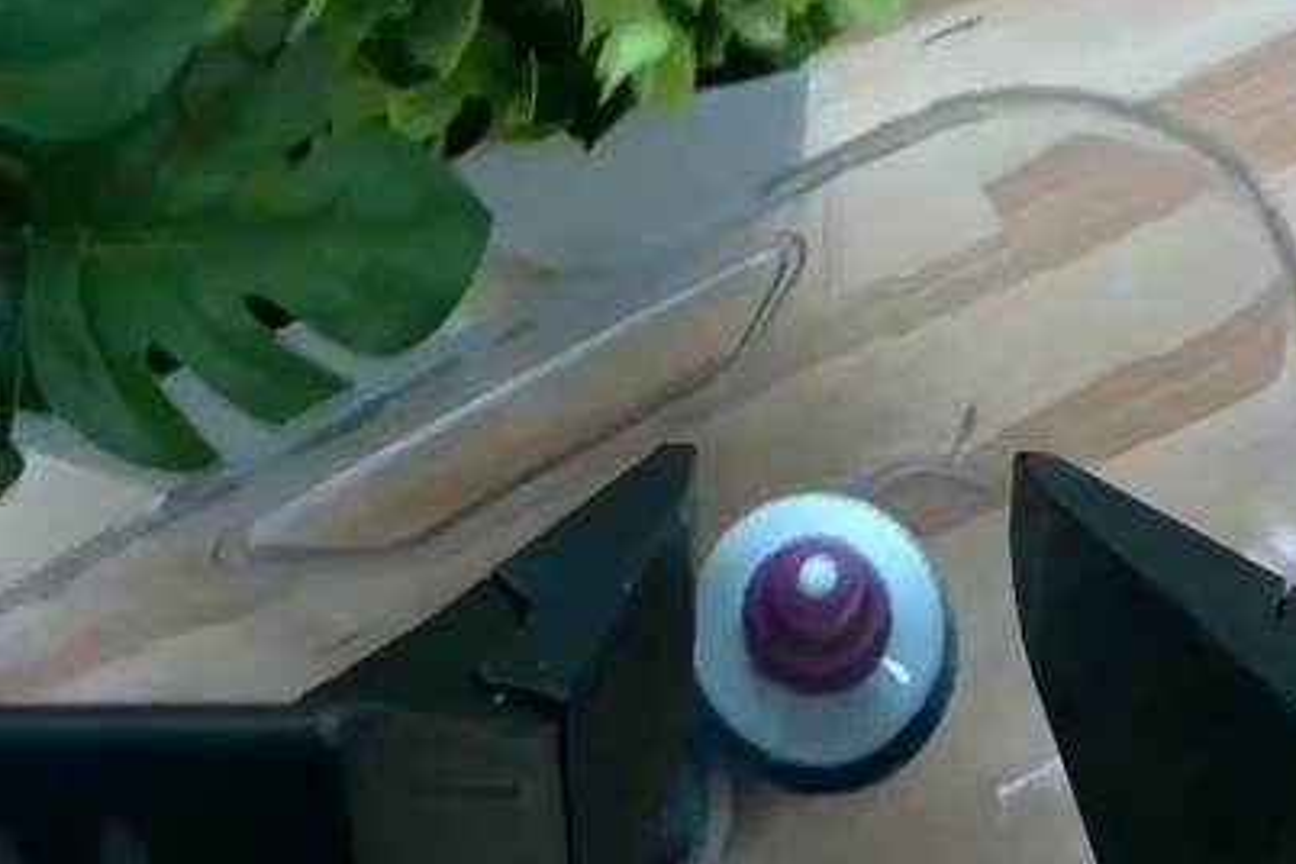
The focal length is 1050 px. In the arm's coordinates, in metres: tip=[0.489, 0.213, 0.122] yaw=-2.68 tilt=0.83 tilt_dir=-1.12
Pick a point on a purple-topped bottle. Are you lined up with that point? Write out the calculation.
Purple-topped bottle: at (820, 636)
Spot straight below the gripper: (874, 506)
Error right in the picture ≈ -0.006 m
Error up in the picture ≈ -0.014 m
Picture right, in the arm's axes = (cos(yaw), sin(yaw)) = (cos(-2.68), sin(-2.68)) = (-0.895, -0.445)
Picture up, in the arm's axes = (-sin(yaw), cos(yaw)) = (0.445, -0.895)
Move = error right × picture right + error up × picture up = -0.006 × (-0.895, -0.445) + (-0.014) × (0.445, -0.895) = (-0.001, 0.015) m
New position = tip + move = (0.489, 0.213) + (-0.001, 0.015) = (0.488, 0.228) m
Distance to move = √((-0.001)² + 0.015²) = 0.015 m
Lined up (within 0.02 m)? 0.015 < 0.02, so yes
